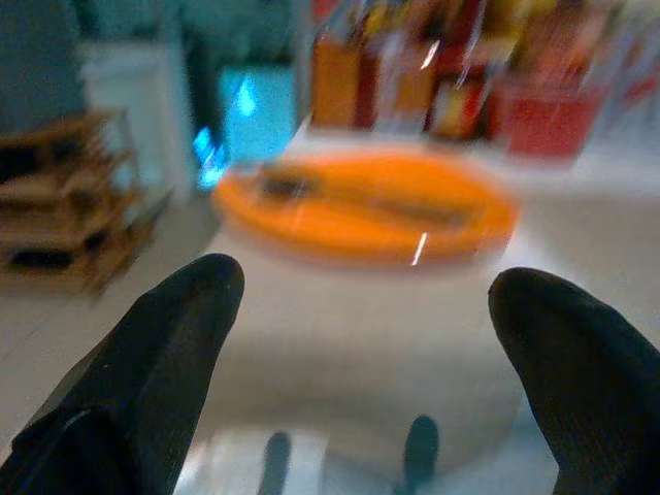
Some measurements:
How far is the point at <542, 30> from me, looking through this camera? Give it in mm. 446 mm
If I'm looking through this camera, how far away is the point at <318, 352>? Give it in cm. 20 cm
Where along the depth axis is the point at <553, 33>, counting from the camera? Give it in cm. 43 cm
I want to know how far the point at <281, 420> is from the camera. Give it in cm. 22 cm
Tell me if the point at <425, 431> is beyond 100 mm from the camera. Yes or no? yes
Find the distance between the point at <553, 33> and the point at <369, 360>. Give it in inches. 17 in
